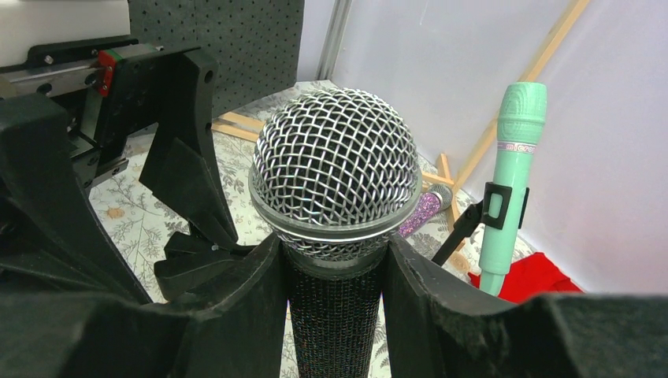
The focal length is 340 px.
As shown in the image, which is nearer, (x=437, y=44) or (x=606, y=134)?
(x=606, y=134)

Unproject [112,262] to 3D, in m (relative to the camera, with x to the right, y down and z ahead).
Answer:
(-0.096, 0.030, 0.144)

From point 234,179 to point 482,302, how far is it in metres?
0.529

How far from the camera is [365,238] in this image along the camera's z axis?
3.57 inches

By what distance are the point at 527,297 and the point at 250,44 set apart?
61.6cm

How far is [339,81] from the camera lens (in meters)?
0.961

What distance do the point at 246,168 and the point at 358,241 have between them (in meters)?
0.527

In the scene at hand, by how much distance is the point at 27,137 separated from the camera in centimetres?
10.2

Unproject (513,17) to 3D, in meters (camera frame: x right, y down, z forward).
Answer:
(0.309, -0.308, 0.592)

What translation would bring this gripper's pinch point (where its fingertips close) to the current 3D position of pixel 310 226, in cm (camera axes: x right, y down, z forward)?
(-0.6, -1.0, -6.1)

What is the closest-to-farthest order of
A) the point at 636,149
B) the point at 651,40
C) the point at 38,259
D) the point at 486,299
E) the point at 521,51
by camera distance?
the point at 486,299 → the point at 38,259 → the point at 651,40 → the point at 636,149 → the point at 521,51

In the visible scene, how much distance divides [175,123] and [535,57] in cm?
51.4

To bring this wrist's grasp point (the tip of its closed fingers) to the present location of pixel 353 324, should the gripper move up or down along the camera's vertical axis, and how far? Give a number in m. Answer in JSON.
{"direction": "down", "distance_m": 0.032}

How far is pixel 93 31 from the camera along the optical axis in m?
0.137

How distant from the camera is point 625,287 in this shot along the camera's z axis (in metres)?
0.581

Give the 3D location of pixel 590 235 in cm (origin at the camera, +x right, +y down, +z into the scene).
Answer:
(45.0, 7.5, 59.9)

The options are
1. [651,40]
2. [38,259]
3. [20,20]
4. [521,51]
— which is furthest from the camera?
[521,51]

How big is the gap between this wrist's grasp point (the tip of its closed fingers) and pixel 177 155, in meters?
0.116

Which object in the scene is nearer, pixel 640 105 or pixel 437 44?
pixel 640 105

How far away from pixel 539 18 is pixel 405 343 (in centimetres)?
66.8

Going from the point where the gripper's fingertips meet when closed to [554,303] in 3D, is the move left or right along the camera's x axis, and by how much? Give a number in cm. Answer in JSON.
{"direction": "right", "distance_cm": 2.2}

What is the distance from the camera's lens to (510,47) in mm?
609

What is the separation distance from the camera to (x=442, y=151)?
0.772m

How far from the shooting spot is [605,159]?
0.552 m

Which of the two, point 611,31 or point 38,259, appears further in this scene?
point 611,31

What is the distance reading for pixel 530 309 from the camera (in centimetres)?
3.3

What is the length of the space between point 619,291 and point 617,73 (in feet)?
1.210
